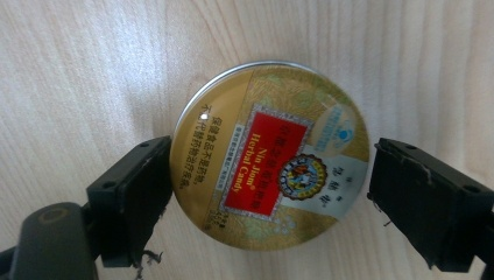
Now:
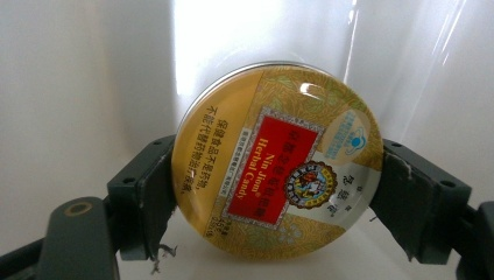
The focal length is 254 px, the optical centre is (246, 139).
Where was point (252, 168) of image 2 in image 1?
moved
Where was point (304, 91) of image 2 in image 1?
moved
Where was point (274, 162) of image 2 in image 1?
moved
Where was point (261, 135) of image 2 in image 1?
moved
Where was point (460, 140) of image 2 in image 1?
out of view
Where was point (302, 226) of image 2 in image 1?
moved
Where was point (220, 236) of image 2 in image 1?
moved
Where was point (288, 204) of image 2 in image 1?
moved
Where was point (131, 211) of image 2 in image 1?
on the gripper
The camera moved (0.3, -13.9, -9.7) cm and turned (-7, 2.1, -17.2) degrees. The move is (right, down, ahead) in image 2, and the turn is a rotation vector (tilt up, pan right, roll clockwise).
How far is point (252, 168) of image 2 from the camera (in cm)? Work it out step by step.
In image 1: it moved, so can't triangulate
Estimated depth ≈ 8.1 cm
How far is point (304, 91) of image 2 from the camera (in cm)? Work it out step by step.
In image 1: it moved, so can't triangulate
Estimated depth ≈ 7.4 cm
